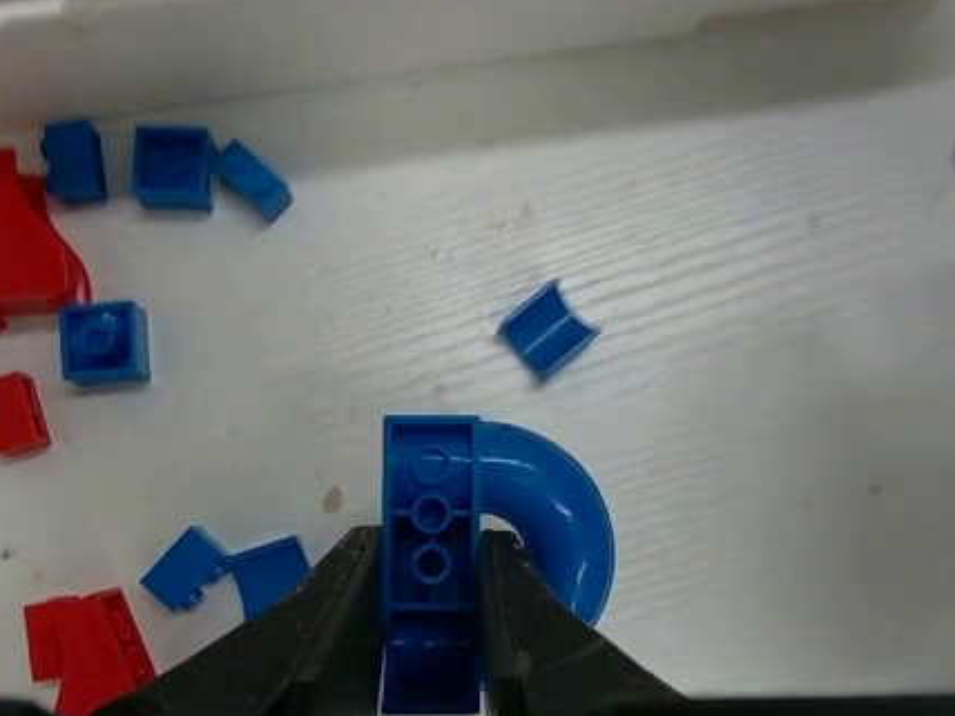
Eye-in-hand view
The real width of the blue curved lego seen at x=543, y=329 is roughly 1.5 cm.
